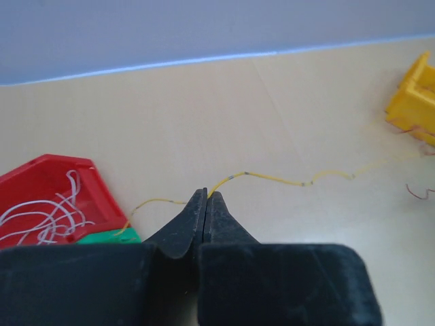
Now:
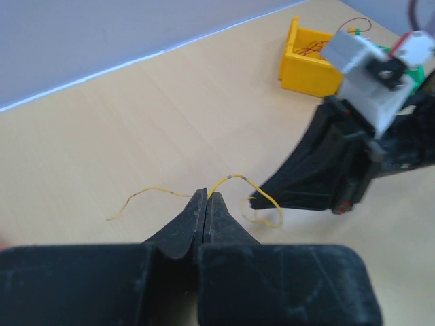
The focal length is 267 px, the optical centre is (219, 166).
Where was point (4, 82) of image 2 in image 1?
[139, 46]
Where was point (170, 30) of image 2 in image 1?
[290, 35]
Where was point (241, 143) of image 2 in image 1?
[330, 163]
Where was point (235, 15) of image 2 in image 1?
[357, 35]
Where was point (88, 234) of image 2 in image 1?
[172, 199]
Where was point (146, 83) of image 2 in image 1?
[254, 78]
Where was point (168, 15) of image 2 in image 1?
[294, 21]
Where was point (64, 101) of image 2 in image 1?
[179, 75]
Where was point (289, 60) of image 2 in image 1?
[407, 96]
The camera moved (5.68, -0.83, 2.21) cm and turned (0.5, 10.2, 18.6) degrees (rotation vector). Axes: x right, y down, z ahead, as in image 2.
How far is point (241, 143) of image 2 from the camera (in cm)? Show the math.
In image 1: (330, 163)
Lens distortion: small
With the camera's turn undone = (330, 163) rotated by (-0.5, -10.2, -18.6) degrees = (272, 139)
Parallax in x = 272 - 241 = 31 px
Pixels from centre = 272 - 219 = 53 px
Depth = (focal length * move right - pixels from centre * move ahead) / parallax = (267 * 5.68 - 53 * 2.21) / 31 = (1516.56 - 117.13) / 31 = 1399.43 / 31 = 45.1 cm
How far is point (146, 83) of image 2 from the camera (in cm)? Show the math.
In image 1: (254, 78)
Lens distortion: small
With the camera's turn undone = (254, 78) rotated by (-0.5, -10.2, -18.6) degrees = (178, 81)
Parallax in x = 178 - 146 = 32 px
Pixels from centre = 178 - 219 = -41 px
Depth = (focal length * move right - pixels from centre * move ahead) / parallax = (267 * 5.68 - (-41) * 2.21) / 32 = (1516.56 - (-90.61)) / 32 = 1607.17 / 32 = 50.2 cm
